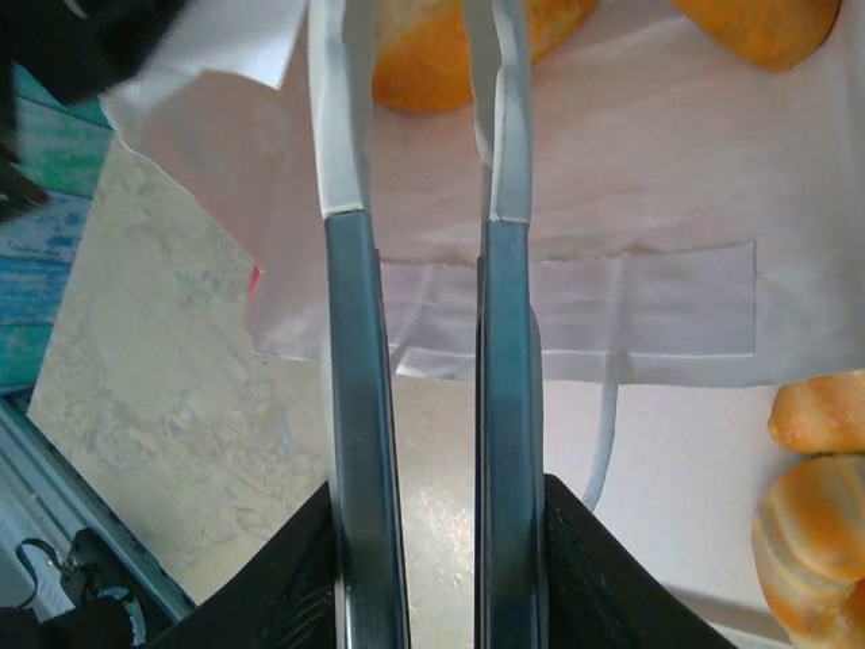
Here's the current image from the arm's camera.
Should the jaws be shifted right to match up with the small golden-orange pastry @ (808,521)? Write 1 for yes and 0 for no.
1

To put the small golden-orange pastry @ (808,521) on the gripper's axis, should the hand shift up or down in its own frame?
down

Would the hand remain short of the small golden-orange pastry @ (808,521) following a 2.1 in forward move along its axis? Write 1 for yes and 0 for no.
1

